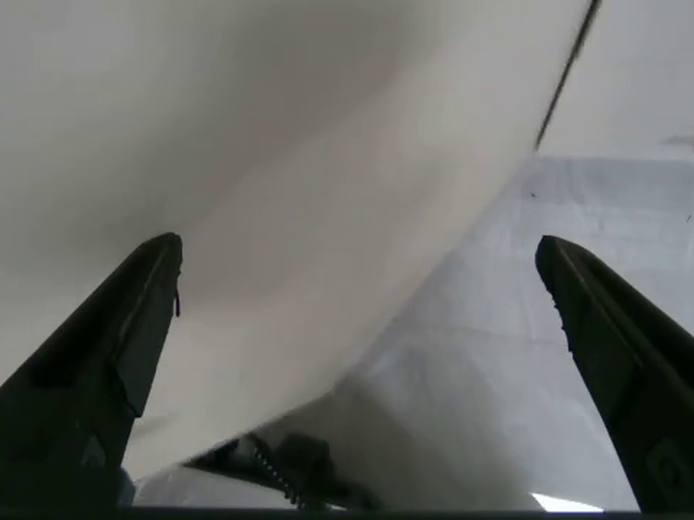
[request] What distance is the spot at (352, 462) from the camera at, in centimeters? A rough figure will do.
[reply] It's roughly 70 cm from the lens.
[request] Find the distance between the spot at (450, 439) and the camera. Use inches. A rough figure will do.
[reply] Approximately 26 in.
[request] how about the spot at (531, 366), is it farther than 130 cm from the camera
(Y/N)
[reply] N
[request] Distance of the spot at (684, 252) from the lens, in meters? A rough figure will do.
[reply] 0.62 m, roughly.
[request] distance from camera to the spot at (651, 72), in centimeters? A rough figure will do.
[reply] 39 cm or so.
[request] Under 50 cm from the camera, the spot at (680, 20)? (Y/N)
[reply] Y
